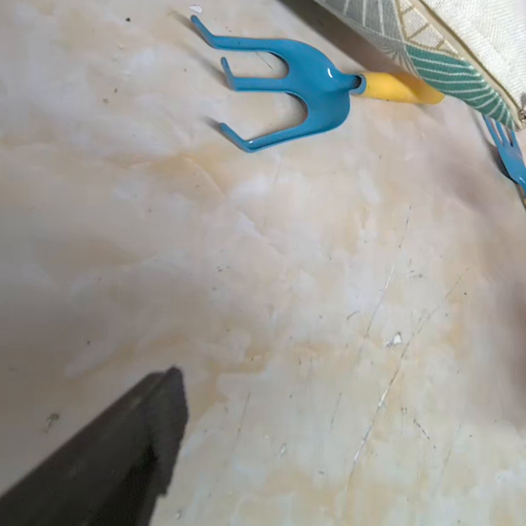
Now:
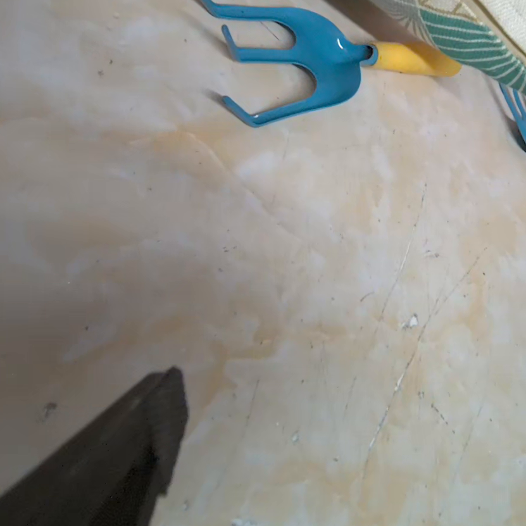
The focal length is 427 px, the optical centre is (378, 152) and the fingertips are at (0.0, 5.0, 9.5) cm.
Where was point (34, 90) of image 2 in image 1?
[43, 117]
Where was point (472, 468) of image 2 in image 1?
[452, 483]
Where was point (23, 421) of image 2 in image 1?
[27, 431]
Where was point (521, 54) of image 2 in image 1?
[499, 87]
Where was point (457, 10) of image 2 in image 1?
[440, 46]
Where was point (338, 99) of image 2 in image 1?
[329, 125]
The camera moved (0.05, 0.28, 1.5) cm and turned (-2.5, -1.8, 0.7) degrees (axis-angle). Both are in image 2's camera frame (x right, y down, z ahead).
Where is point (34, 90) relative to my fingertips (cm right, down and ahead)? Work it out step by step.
Same point in image 1: (43, 117)
Lens distortion: small
Without the rotation = (43, 117) rotated by (2.5, 1.8, -0.7) degrees = (62, 103)
Shift in x = 62 - 34 = 28 px
Pixels from centre = 62 - 378 = -316 px
Depth = (focal length × move right - pixels from centre × move ahead) / shift = (427 × 0.05 - (-316) × 1.5) / 28 = (21.35 - (-474)) / 28 = 495.35 / 28 = 17.7 cm
Right of the camera ≈ -14.3 cm
Down from the camera ≈ -2.4 cm
Offset = (right, down, depth) - fingertips = (-14.3, -2.4, 17.7) - (0.0, 5.0, 9.5) = (-14.3, -7.4, 8.2) cm
Between the fingers? no
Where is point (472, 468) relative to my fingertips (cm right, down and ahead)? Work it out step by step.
Same point in image 1: (452, 483)
Lens distortion: small, but non-square pixels can throw off triangulation
Depth ≈ 23.5 cm
Right of the camera ≈ 5.1 cm
Down from the camera ≈ 16.3 cm
Offset = (right, down, depth) - fingertips = (5.1, 16.3, 23.5) - (0.0, 5.0, 9.5) = (5.1, 11.3, 14.0) cm
Between the fingers? no
